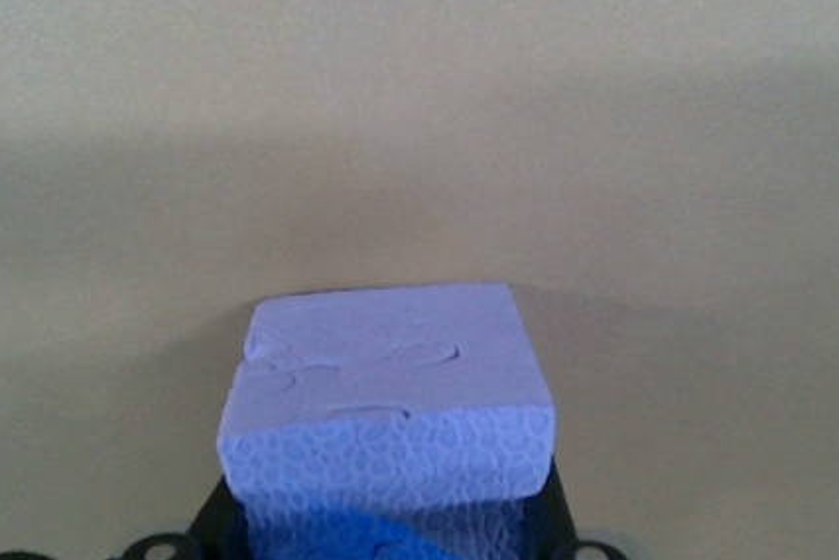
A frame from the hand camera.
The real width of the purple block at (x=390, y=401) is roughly 2.2in.
